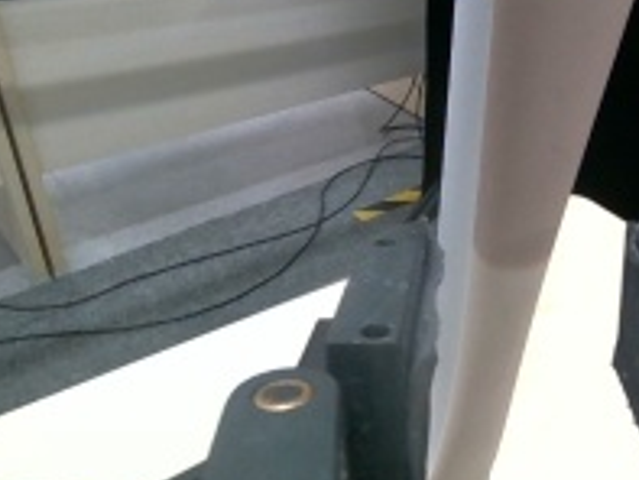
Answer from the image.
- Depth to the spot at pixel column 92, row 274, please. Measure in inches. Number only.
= 67.2
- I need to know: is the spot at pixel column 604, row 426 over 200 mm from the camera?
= yes
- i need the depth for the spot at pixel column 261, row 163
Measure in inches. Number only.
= 80.8
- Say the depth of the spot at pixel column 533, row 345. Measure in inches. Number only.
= 19.6
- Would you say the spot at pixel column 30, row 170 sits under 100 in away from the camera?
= yes
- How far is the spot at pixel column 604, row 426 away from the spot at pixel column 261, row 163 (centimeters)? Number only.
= 168.7
